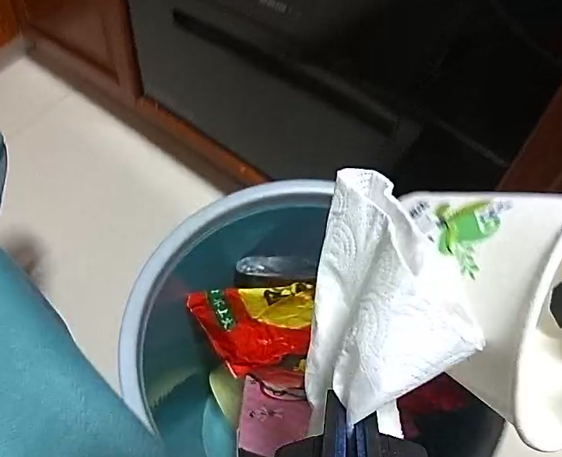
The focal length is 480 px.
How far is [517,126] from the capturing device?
1.310ft

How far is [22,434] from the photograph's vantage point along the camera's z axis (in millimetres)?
178

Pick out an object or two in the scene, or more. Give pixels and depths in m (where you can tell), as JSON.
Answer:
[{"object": "blue bin", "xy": [148, 286], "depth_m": 0.303}, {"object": "crumpled paper towel", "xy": [381, 293]}]

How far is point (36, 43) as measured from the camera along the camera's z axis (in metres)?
0.976

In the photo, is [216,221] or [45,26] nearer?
[216,221]

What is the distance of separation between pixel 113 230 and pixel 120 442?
2.217ft

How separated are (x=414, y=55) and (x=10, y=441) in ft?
1.428

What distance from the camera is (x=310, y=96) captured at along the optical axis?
55.7cm

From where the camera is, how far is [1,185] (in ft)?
1.587

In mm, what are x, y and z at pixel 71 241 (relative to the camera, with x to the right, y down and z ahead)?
(-374, 15, 794)

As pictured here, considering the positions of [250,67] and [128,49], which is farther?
[128,49]

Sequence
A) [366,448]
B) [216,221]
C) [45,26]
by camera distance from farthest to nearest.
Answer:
[45,26]
[216,221]
[366,448]

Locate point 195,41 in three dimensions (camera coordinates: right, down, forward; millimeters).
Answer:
(-123, -261, 626)

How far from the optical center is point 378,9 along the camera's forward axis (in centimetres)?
41.3

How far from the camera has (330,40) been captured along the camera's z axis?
0.477 metres

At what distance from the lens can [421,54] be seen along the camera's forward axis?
0.418 metres

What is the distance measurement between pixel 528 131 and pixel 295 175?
0.364 m

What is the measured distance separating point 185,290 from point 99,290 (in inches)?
18.53
